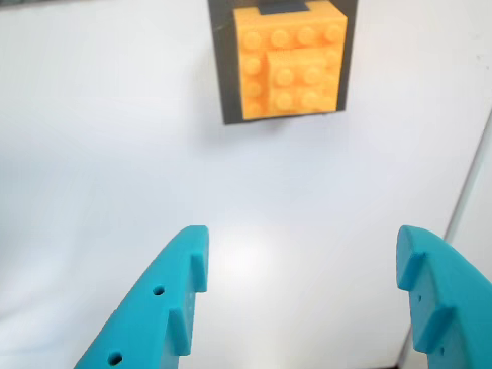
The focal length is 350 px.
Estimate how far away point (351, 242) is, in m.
0.182
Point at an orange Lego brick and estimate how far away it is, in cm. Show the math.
Position in the image: (291, 52)
Edge pixels: (240, 64), (341, 54)
Size in the image = sqrt((341 - 240)^2 + (64 - 54)^2) = 101 px
Real size ≈ 2.9 cm
Depth = focal length * real size / size in the image = 350 * 2.9 / 101 = 10.0 cm
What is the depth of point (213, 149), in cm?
14.3
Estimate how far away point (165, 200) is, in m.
0.158
